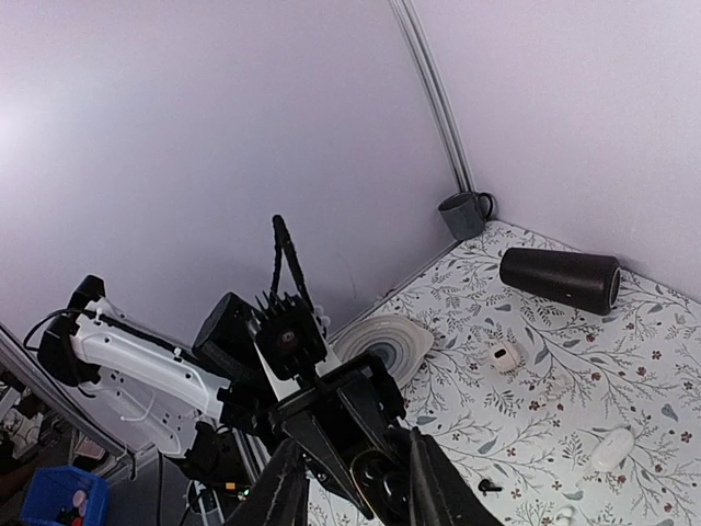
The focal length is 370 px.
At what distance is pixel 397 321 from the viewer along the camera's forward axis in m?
0.71

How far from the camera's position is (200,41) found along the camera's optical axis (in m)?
0.52

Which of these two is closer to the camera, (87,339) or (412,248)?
(87,339)

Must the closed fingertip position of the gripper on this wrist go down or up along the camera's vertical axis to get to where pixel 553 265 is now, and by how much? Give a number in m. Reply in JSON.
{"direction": "up", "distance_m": 0.045}

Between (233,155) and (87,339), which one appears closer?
(87,339)

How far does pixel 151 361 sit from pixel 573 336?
594 mm

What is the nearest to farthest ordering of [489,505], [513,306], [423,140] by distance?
[489,505] → [513,306] → [423,140]

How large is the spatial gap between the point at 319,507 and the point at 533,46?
2.590 feet

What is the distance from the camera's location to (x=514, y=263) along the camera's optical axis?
24.56 inches

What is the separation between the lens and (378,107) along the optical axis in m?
0.71

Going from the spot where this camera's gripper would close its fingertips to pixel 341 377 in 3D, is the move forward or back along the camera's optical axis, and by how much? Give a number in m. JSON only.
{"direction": "forward", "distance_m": 0.153}

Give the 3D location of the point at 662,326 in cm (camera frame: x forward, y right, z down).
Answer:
(44.9, 49.7, 10.4)

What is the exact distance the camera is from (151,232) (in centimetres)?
59.4

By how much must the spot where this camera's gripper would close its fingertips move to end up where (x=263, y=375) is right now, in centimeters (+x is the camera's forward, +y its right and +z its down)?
(20.2, -7.5, 4.3)

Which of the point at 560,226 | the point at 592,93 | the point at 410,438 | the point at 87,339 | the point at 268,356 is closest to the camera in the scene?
the point at 410,438

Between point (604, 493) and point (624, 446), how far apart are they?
0.213 feet

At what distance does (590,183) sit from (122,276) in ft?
2.78

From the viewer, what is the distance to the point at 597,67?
0.41 m

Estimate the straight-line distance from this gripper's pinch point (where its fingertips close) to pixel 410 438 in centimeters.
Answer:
8.0

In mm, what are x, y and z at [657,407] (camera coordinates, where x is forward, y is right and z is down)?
(367, 422, 202)

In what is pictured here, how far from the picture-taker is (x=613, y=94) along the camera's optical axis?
0.41 meters

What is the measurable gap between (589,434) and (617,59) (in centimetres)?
51.4

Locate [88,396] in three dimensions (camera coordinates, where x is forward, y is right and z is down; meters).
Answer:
(0.387, -0.350, 0.179)

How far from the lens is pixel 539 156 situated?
2.036ft

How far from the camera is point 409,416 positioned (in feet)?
1.81

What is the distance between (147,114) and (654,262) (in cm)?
89.7
